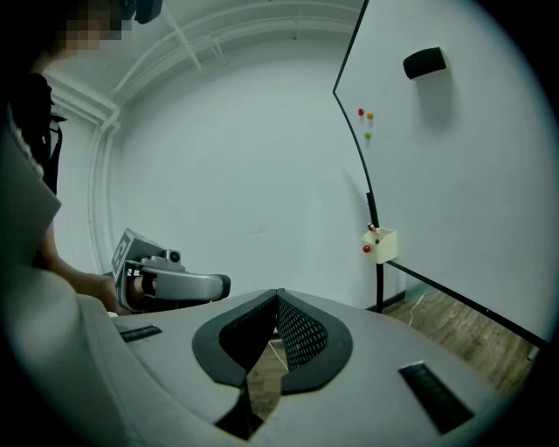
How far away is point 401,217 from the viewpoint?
14.49 inches

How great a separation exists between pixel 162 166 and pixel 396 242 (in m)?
1.773

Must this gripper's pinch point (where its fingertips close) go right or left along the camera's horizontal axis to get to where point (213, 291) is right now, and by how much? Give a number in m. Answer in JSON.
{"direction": "left", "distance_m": 0.054}

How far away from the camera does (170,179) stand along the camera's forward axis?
0.971 m

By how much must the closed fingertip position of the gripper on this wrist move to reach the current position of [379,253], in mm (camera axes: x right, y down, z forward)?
(371, 63, 304)

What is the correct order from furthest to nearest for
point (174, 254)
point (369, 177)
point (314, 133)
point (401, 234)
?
1. point (314, 133)
2. point (369, 177)
3. point (401, 234)
4. point (174, 254)

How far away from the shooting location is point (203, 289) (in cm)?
10.3

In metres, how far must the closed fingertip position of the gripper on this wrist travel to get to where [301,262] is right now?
0.929

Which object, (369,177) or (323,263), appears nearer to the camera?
(369,177)

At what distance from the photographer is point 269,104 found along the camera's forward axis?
36.64 inches

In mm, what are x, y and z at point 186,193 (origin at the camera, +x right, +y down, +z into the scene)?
(-797, -243, 975)

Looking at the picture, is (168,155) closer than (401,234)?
No

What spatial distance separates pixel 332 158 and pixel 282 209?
572mm

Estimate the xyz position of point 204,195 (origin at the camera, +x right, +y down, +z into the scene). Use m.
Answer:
(-0.608, -0.217, 0.973)

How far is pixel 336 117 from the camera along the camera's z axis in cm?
93.0

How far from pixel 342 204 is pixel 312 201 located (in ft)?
0.804

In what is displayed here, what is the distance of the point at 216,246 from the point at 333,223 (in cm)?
93.6

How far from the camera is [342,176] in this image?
950mm

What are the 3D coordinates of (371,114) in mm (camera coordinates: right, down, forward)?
(335, -393, 345)

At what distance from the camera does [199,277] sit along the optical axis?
0.105 metres

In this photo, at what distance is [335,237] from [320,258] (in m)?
0.203

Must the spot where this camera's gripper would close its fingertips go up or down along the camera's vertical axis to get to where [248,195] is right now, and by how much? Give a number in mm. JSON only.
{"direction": "up", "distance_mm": 248}

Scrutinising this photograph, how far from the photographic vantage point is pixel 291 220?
3.185ft

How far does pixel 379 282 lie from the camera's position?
543 millimetres

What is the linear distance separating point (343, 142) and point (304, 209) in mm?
662

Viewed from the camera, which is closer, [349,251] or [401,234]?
[401,234]

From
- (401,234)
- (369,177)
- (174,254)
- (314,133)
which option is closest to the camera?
(174,254)
